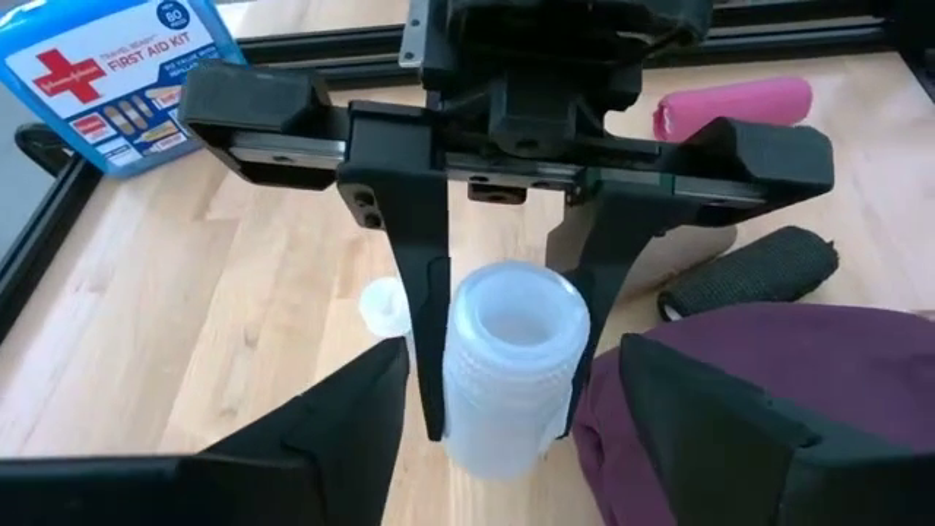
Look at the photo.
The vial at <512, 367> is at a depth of 10.0cm.
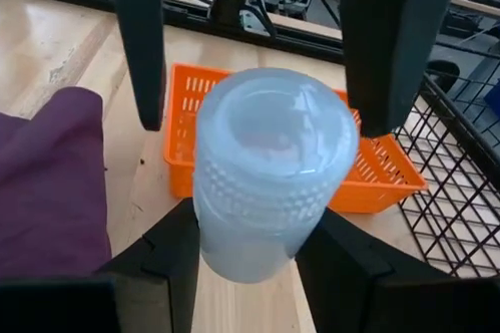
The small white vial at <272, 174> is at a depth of 5.9cm.
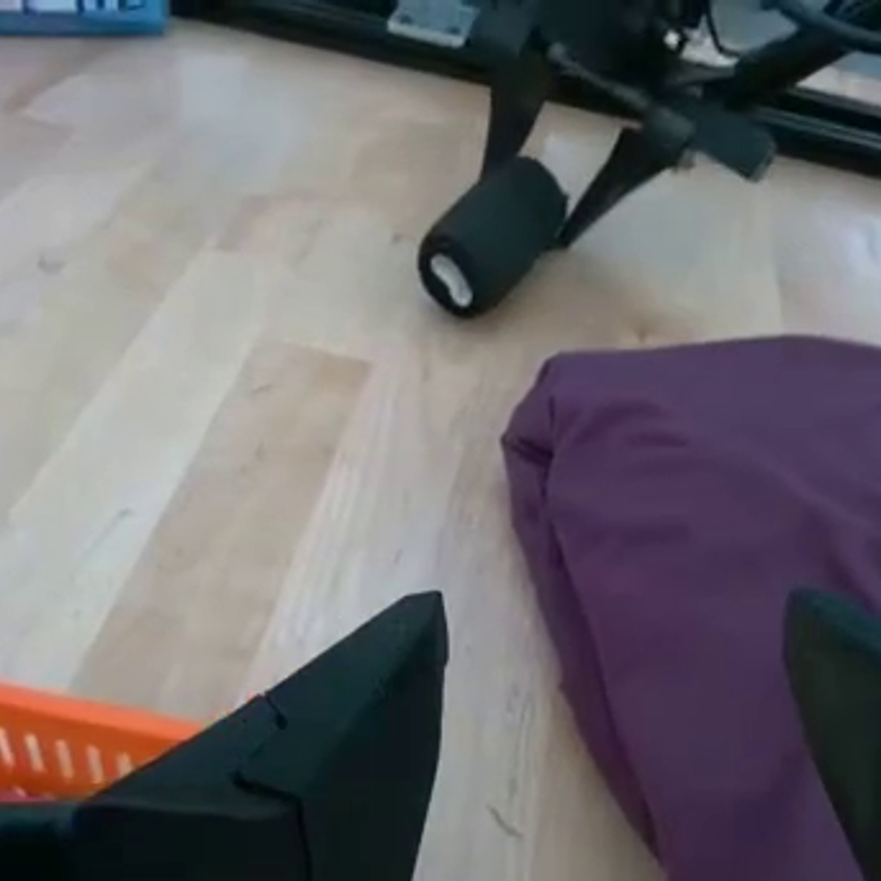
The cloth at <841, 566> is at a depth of 22.6cm.
